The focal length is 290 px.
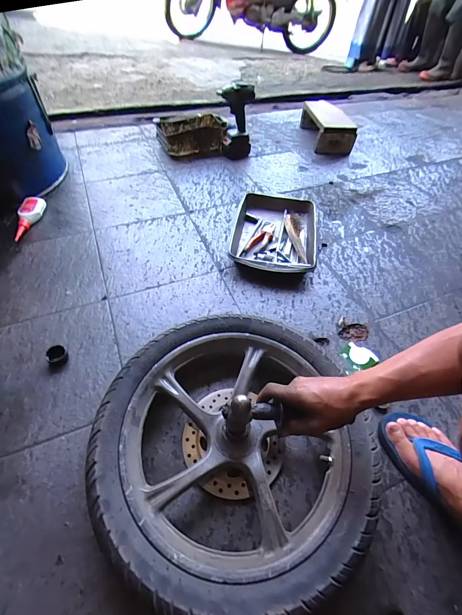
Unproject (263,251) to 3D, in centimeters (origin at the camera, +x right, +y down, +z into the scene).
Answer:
(9.3, -16.0, 82.1)

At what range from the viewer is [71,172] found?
1.084 meters

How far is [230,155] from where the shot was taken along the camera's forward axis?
1227 mm

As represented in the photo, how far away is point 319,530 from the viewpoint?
401mm

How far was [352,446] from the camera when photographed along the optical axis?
46.4 centimetres

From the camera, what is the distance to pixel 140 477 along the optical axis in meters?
0.443

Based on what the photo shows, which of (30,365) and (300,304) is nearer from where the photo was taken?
(30,365)

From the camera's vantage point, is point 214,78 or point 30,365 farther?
point 214,78

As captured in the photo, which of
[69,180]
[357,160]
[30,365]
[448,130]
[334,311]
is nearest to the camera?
[30,365]

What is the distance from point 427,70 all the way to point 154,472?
2914 mm

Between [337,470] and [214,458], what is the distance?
196 millimetres

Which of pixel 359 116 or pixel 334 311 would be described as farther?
pixel 359 116

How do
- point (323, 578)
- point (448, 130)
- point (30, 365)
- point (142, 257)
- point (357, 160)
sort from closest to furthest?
point (323, 578) < point (30, 365) < point (142, 257) < point (357, 160) < point (448, 130)

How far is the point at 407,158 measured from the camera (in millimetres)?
1221

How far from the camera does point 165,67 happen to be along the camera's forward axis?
2.225 metres

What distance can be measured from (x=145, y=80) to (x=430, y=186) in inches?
75.29

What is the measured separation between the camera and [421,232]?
0.927 m

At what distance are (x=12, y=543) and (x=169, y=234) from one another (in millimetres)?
746

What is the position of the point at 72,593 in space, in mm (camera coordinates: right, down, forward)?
(-221, 400, 401)

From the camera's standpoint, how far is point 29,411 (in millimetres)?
545

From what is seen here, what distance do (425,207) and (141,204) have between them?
0.984 meters

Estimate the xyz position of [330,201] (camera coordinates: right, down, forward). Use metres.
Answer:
(0.352, -0.373, 1.014)

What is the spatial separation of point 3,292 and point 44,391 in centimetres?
32.3
